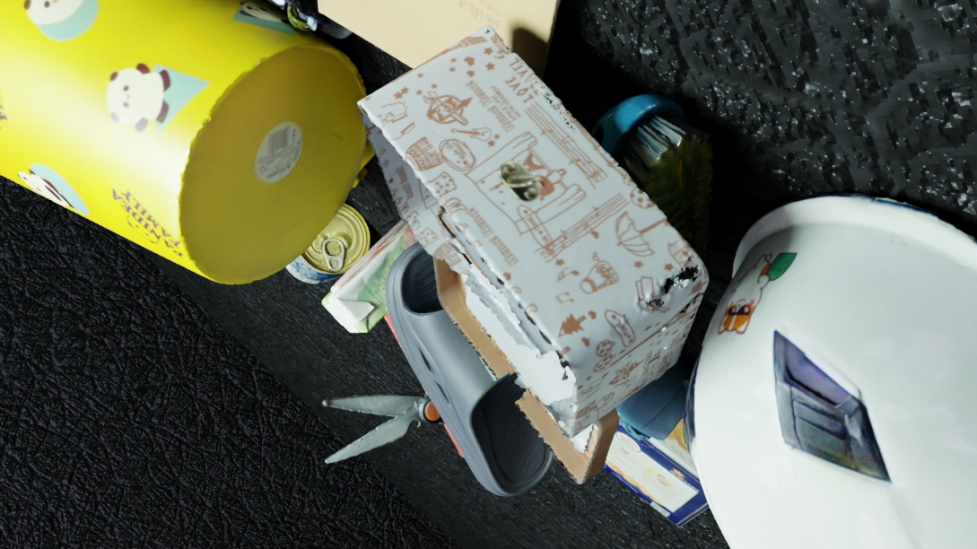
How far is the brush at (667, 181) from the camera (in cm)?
44.5
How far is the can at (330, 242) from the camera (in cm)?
88.3
